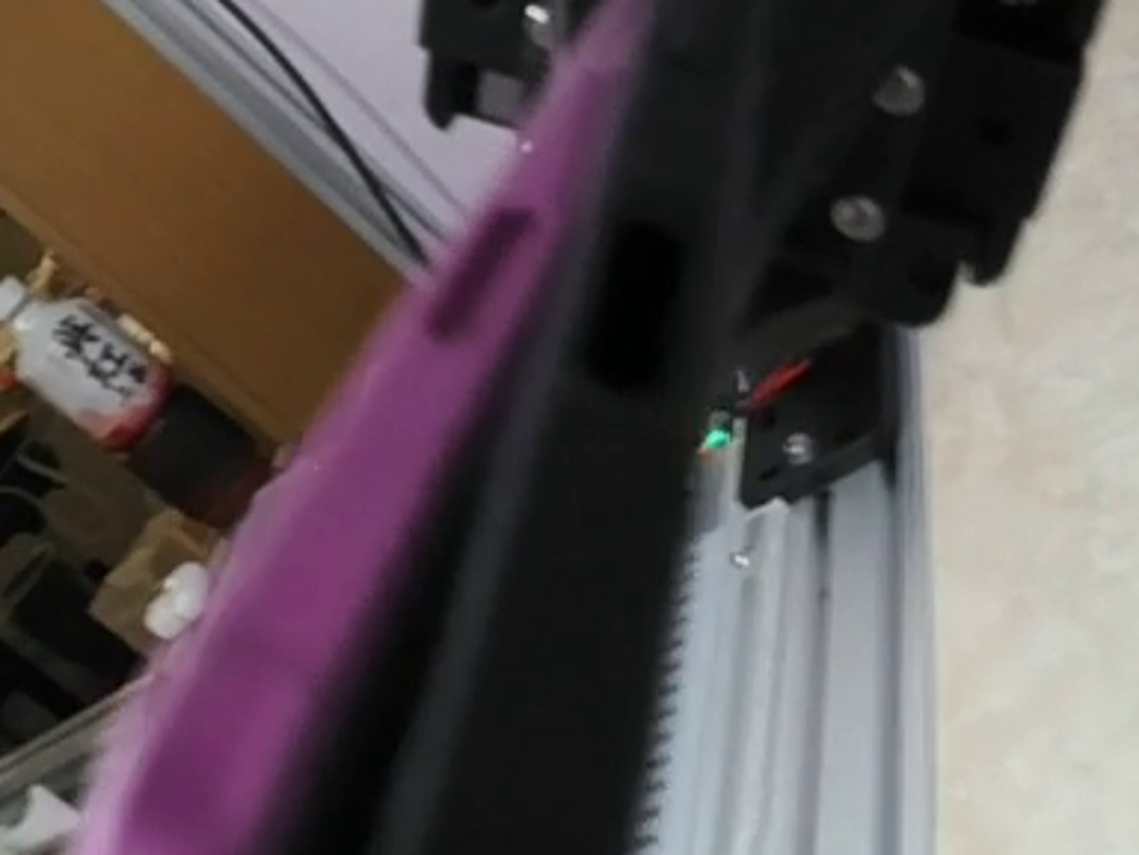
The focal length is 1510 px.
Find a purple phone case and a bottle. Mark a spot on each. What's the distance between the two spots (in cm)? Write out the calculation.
Purple phone case: at (206, 758), depth ≈ 6.7 cm
Bottle: at (81, 360), depth ≈ 101.4 cm
Difference across the image ≈ 22.0 cm
Depth difference = 101.4 - 6.7 = 94.7 cm
Straight-line distance = √(difference across the image² + depth difference²) = √(22.0² + 94.7²) = 97.2 cm
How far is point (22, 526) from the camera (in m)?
3.323
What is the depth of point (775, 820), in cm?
44.3
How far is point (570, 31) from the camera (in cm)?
18.3
